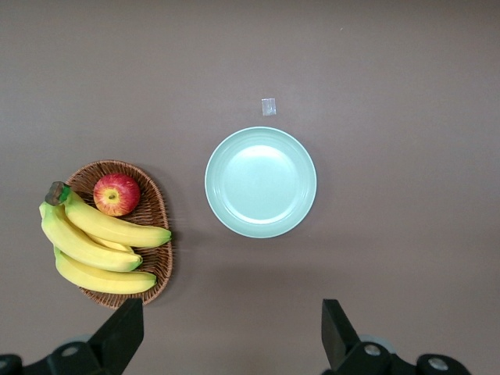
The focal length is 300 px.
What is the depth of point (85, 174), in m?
0.556
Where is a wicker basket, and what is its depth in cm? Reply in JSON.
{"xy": [150, 212], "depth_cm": 57.1}
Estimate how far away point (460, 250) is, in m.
0.546
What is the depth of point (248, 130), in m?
0.533
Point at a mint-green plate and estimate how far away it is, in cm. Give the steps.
Pixel: (259, 173)
Opposite edges: (205, 182), (316, 182)
Apparent size = 316 - 205 = 111 px
Physical size ≈ 19.7 cm
Depth = focal length · physical size / apparent size = 300 · 19.7 / 111 = 53.2 cm
